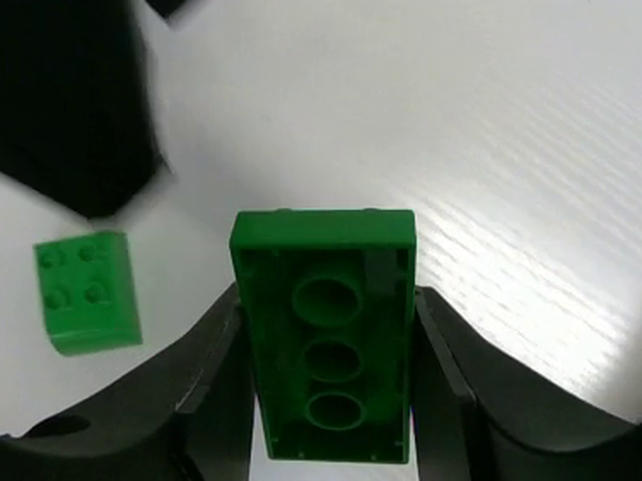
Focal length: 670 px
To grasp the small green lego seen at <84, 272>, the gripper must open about 35 millimeters.
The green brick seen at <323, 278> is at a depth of 115 millimeters.
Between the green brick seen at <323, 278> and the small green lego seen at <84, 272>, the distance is 175 millimeters.
